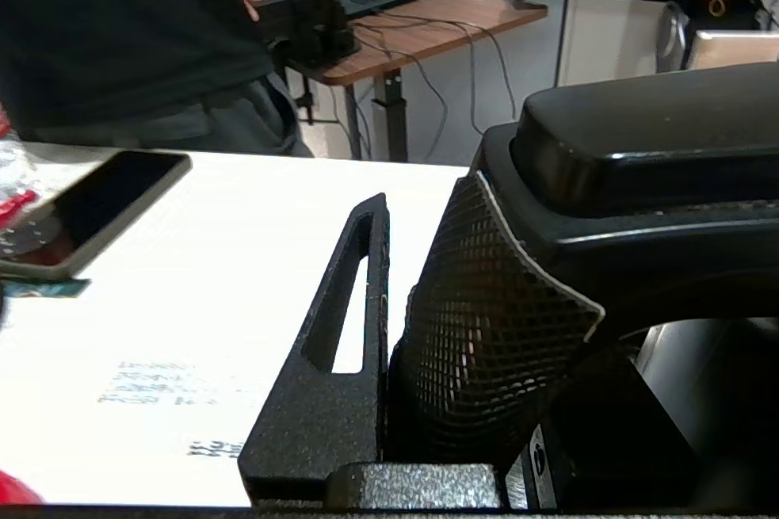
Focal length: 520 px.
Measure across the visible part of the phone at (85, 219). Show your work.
Actual span ≈ 16.4 cm
Endpoints: (6, 276), (178, 154)
Span in pixels = √((178 − 6)² + (276 − 154)²) = 211 px
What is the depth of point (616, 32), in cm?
143.5
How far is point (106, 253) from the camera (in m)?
0.36
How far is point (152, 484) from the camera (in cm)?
22.5
